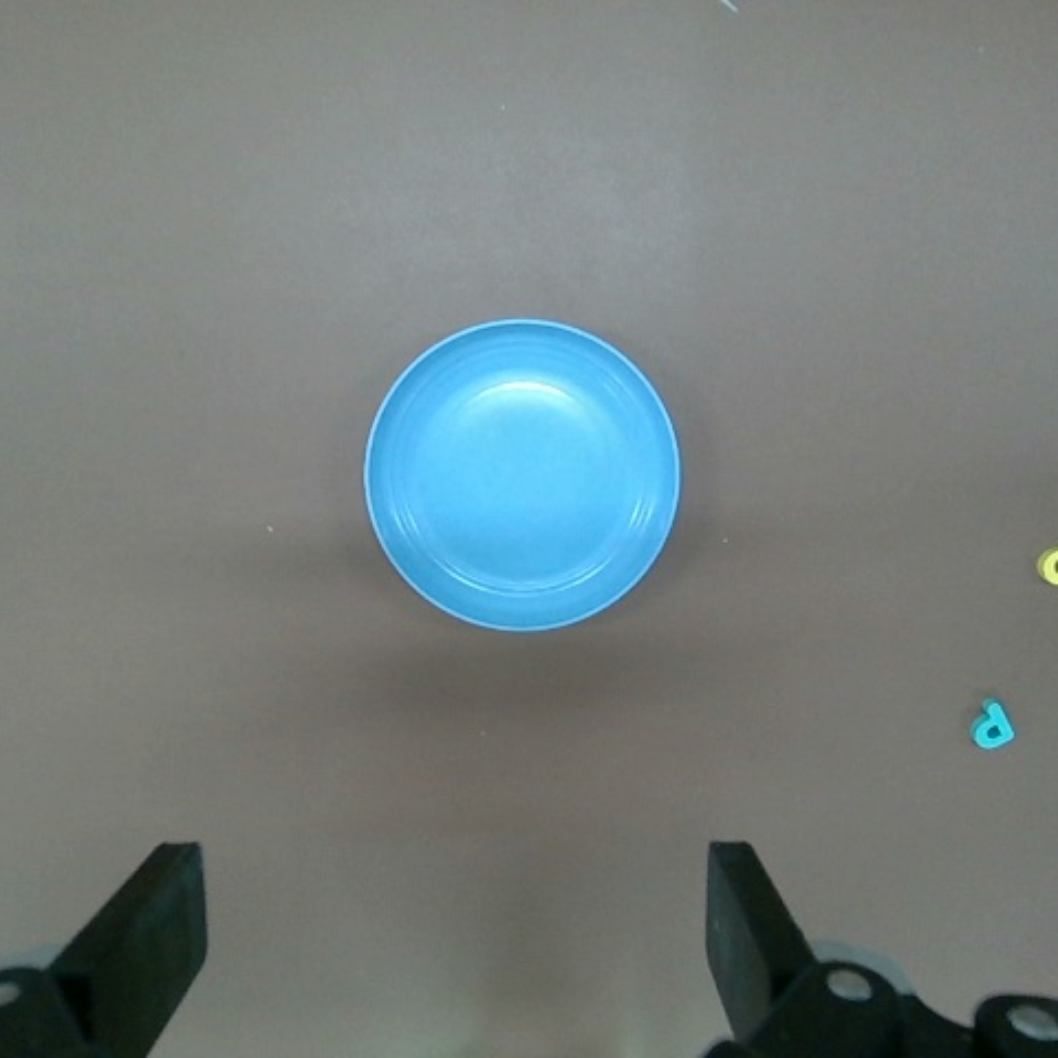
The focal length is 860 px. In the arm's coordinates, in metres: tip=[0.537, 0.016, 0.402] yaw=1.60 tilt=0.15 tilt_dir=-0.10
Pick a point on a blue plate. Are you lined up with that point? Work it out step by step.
Blue plate: at (521, 474)
Spot straight below the gripper: (507, 487)
Error right in the picture ≈ 0.009 m
Error up in the picture ≈ 0.008 m
Picture right, in the arm's axes = (cos(yaw), sin(yaw)) = (cos(1.60), sin(1.60)) = (-0.029, 1.000)
Picture up, in the arm's axes = (-sin(yaw), cos(yaw)) = (-1.000, -0.029)
Move = error right × picture right + error up × picture up = 0.009 × (-0.029, 1.000) + 0.008 × (-1.000, -0.029) = (-0.008, 0.009) m
Target = tip + move = (0.537, 0.016) + (-0.008, 0.009) = (0.529, 0.025) m
Length of the move = √((-0.008)² + 0.009²) = 0.012 m
Lined up (within 0.02 m)? 0.012 < 0.02, so yes
